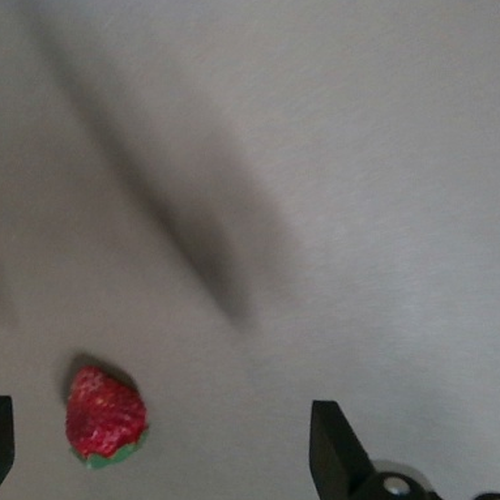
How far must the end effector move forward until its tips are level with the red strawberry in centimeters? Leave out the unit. 2.8
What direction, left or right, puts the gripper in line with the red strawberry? left
